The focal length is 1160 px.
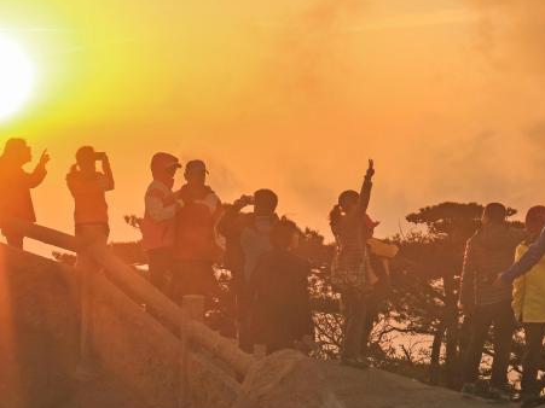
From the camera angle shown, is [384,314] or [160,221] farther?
[384,314]

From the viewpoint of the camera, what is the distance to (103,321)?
1363cm

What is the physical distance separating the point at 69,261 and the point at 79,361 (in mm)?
15967

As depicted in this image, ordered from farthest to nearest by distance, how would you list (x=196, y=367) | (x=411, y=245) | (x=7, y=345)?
1. (x=411, y=245)
2. (x=7, y=345)
3. (x=196, y=367)

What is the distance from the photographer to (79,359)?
45.2ft

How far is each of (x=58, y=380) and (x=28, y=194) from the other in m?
2.85

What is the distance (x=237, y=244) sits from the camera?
511 inches

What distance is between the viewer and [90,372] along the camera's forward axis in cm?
1359

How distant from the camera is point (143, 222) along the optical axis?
43.0 ft

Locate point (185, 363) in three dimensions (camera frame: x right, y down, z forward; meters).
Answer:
(-0.88, 1.62, 11.72)

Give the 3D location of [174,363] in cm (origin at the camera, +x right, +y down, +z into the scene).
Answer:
(-103, 168, 1216)

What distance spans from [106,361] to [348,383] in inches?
111

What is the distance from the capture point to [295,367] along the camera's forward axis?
8370 millimetres

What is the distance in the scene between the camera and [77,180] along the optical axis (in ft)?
45.7

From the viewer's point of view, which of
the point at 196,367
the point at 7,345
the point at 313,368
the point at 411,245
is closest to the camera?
the point at 313,368

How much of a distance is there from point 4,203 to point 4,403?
288cm

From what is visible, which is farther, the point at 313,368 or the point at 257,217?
the point at 257,217

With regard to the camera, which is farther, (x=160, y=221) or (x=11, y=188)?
(x=11, y=188)

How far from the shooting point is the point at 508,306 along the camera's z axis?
1258cm

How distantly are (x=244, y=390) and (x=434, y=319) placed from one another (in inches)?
880

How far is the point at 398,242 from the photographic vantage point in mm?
31158

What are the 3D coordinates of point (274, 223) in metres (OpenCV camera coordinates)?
(0.02, 0.21, 12.47)

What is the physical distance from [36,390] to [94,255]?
1.76 metres
